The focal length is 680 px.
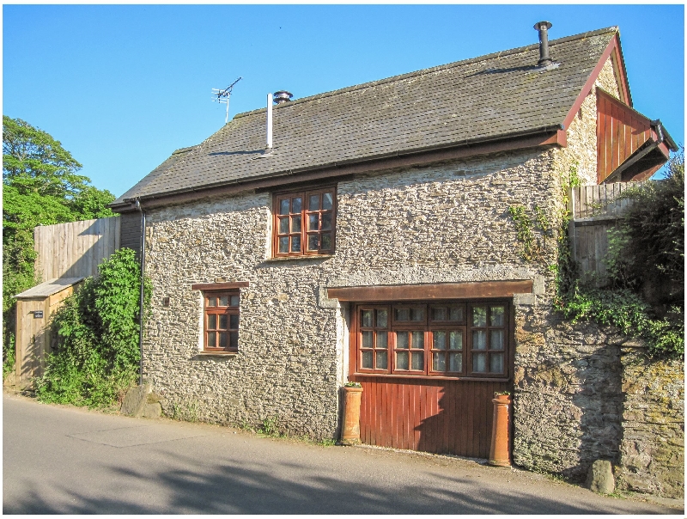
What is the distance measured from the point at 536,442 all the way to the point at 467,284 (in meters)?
2.41

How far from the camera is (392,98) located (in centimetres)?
1352

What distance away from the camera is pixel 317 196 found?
12227 millimetres

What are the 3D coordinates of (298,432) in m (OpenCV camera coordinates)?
(-0.77, 2.96, 11.68)

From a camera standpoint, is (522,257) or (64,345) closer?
(522,257)

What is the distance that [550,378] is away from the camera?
30.6 feet

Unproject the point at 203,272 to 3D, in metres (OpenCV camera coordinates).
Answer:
(-2.77, 0.26, 13.47)

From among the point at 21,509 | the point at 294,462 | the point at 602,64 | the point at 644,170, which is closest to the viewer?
the point at 21,509

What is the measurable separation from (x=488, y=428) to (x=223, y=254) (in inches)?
237

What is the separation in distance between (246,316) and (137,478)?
4.46 metres

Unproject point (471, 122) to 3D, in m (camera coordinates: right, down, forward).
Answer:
(2.04, -2.19, 10.90)

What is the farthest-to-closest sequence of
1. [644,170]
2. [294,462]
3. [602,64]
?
[644,170] → [602,64] → [294,462]

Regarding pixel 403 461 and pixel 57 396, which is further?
pixel 57 396

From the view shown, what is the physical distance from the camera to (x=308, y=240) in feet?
40.1

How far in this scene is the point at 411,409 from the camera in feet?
35.5

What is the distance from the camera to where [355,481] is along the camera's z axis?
8.61 meters

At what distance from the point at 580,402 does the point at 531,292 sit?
162cm

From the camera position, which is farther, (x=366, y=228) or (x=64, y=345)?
(x=64, y=345)

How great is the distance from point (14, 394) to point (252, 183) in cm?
817

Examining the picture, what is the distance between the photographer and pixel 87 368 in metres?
14.7

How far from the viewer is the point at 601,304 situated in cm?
891

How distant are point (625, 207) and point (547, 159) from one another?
127 centimetres

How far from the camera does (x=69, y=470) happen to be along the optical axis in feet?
29.4
